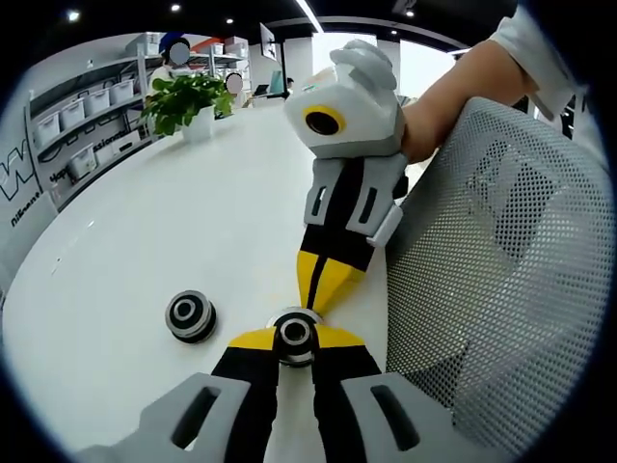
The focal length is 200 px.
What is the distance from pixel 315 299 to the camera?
0.456 feet

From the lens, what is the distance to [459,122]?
0.444 ft

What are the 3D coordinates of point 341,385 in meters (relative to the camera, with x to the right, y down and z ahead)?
(0.013, 0.050, 0.054)

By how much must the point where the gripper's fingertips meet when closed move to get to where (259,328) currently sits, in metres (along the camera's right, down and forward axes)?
(-0.037, 0.013, 0.026)

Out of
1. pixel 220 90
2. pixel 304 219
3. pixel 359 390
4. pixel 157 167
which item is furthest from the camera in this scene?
pixel 220 90

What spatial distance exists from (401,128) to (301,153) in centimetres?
32.2

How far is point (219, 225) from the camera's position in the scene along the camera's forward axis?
0.784 feet

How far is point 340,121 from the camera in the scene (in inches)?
4.36

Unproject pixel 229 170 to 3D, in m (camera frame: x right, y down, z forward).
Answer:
(-0.147, -0.128, 0.374)

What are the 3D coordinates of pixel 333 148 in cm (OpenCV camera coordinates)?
(2.2, -6.5, 14.3)

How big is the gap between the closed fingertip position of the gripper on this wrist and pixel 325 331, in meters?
0.019

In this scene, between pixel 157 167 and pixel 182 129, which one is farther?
pixel 182 129

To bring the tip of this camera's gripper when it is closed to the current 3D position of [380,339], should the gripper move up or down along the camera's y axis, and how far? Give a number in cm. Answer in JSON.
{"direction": "down", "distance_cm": 2.0}

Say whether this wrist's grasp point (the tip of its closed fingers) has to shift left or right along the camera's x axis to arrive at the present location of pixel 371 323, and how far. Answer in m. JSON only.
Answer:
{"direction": "right", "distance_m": 0.049}

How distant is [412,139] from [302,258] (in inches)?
5.44

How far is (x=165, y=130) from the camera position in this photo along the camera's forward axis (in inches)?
21.62

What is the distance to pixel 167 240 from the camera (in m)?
0.220

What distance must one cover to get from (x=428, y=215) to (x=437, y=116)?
10.5 cm

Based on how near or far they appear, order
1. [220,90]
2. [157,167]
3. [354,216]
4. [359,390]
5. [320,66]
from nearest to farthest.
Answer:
1. [359,390]
2. [354,216]
3. [157,167]
4. [220,90]
5. [320,66]

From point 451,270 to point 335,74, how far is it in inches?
6.63

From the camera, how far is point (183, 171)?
0.406 meters

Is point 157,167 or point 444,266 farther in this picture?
point 157,167

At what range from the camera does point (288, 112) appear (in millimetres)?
121

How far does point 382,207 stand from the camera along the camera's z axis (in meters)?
0.125

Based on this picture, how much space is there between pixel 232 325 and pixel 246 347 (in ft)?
0.224

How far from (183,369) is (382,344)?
0.151 m
